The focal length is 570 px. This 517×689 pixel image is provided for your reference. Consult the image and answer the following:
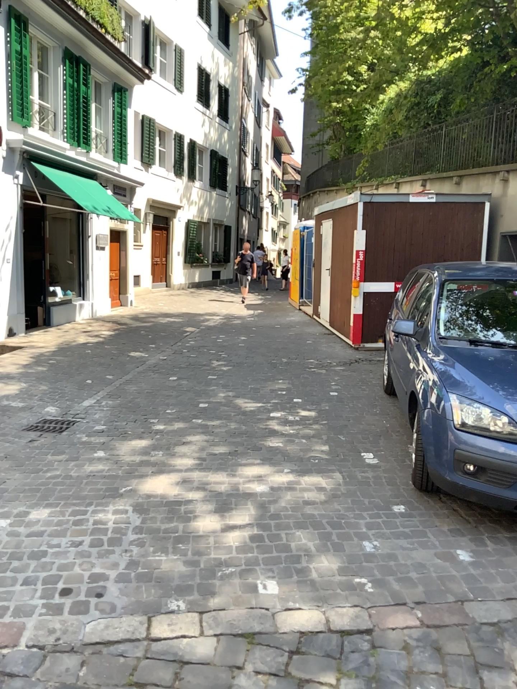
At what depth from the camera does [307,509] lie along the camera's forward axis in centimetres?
343

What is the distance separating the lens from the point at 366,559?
291 centimetres

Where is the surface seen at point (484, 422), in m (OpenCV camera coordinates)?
(1.28, 0.45, 3.25)

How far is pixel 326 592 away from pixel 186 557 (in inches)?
28.4

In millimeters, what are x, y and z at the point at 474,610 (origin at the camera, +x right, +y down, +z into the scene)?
(946, 1186, 2527)

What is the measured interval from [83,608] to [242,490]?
4.60ft

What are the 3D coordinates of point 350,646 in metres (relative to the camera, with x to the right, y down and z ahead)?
(0.36, 1.21, 2.28)

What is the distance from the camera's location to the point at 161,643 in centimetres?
226

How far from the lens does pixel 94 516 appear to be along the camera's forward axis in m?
3.29

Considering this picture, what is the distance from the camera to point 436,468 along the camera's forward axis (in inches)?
129

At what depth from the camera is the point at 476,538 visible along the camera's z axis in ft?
10.3

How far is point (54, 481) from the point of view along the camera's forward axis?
3785mm

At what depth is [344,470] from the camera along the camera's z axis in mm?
4051

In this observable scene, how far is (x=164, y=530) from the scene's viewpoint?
314 cm

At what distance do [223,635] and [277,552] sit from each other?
0.68 metres
